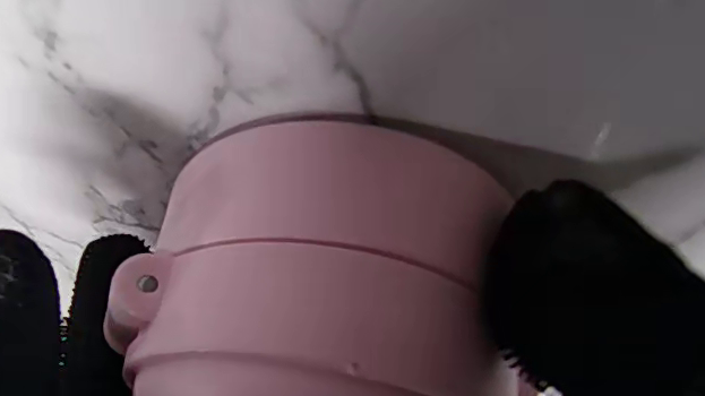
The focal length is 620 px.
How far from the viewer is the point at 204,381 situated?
0.241 ft

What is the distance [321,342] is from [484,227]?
0.101 feet

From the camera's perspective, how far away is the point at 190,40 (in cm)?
8.6

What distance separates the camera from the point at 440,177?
89mm

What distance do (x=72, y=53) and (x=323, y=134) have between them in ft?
0.129

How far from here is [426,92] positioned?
89 millimetres

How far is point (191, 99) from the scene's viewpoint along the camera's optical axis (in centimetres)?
9.5

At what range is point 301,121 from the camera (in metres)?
0.092

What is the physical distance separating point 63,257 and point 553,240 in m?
0.122

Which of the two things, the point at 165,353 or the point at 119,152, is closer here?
the point at 165,353

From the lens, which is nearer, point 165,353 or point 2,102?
point 165,353

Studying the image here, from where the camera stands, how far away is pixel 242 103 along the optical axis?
0.309 ft

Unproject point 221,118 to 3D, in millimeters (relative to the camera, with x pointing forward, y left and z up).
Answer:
(98, 21, 12)

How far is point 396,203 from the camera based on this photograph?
0.276ft

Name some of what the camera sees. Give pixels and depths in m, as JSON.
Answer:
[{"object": "pink thermos lid", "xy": [326, 315], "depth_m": 0.076}]

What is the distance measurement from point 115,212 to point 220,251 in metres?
0.056

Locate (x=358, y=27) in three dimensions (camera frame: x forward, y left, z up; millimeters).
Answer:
(82, 0, 21)
